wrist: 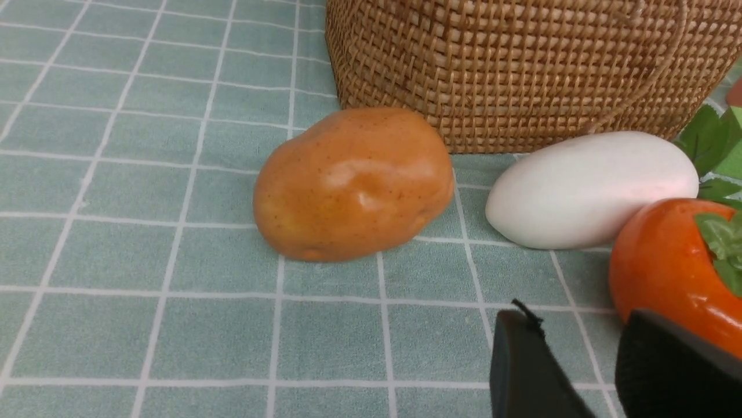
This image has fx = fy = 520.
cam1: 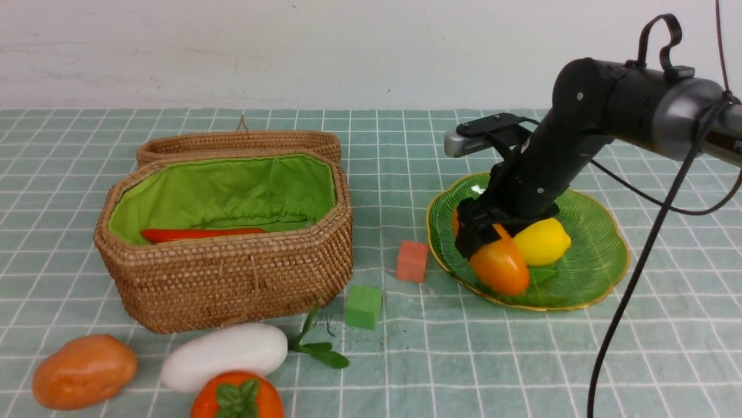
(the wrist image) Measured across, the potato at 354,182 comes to 9.1 centimeters.
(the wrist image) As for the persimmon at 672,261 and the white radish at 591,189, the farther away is the white radish.
